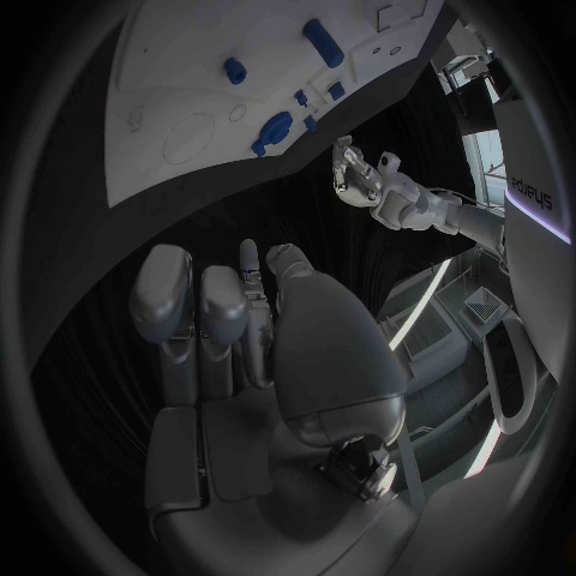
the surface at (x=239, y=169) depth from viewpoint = 29.5 centimeters
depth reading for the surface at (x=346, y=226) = 91.6 centimeters
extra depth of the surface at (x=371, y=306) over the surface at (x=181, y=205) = 90.4 centimeters
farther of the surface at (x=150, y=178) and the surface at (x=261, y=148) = The surface at (x=261, y=148)
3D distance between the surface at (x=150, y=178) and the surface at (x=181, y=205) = 13.2 centimeters
